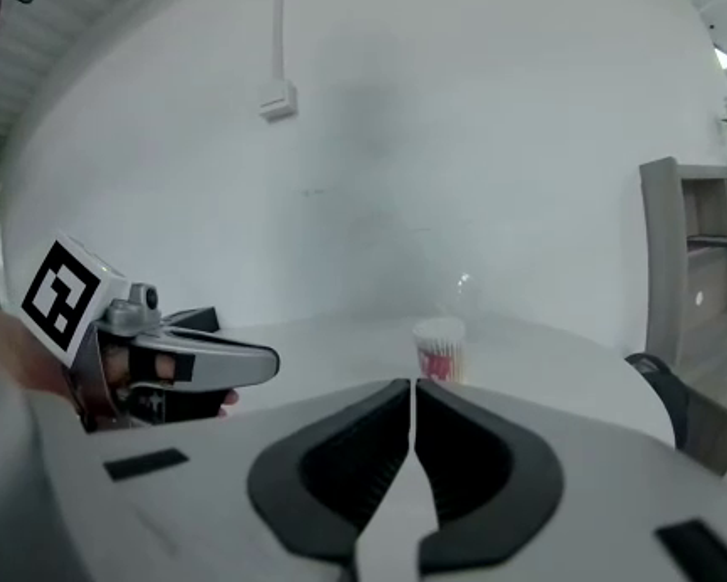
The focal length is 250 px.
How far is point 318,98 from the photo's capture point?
0.544 m

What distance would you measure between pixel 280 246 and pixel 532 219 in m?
0.640

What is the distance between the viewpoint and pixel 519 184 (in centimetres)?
50.6

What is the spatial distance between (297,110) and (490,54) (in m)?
0.538

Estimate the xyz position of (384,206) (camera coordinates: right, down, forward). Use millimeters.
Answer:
(46, -200, 576)

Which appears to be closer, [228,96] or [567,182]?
[567,182]

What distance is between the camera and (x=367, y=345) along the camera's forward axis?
0.459 meters

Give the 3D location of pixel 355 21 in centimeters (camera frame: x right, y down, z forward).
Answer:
(-5.7, -73.0, 47.5)

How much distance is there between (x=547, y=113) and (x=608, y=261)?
441 millimetres

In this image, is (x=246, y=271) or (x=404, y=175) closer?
(x=404, y=175)

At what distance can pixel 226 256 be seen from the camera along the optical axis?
0.675 metres

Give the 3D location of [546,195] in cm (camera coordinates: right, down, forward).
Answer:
(44.8, -22.8, 49.8)

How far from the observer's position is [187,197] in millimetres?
663

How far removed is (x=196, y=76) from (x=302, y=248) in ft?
2.251

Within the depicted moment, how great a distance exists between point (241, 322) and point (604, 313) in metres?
1.026

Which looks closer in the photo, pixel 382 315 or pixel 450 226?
pixel 450 226

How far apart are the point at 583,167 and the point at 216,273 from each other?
104.5 centimetres

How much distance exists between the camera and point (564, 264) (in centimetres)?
52.6

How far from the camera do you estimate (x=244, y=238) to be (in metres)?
0.654

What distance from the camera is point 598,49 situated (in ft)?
1.138

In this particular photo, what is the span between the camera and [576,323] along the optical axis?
552 millimetres
